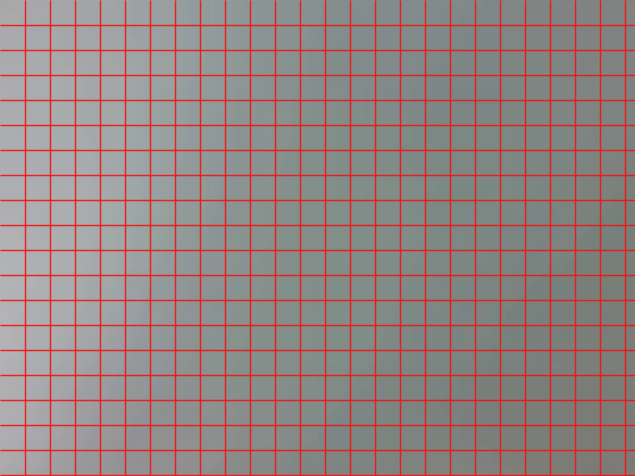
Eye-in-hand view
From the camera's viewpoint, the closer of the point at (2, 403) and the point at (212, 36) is the point at (212, 36).
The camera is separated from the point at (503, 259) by 0.416 meters.
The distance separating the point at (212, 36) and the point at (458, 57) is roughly 0.079 meters.
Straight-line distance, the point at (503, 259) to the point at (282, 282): 0.083 meters.
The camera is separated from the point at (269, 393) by 0.468 meters.
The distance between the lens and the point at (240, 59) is 0.369 meters.
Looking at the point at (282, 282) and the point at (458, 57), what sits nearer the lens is the point at (458, 57).
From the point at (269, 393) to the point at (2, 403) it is 0.110 meters.
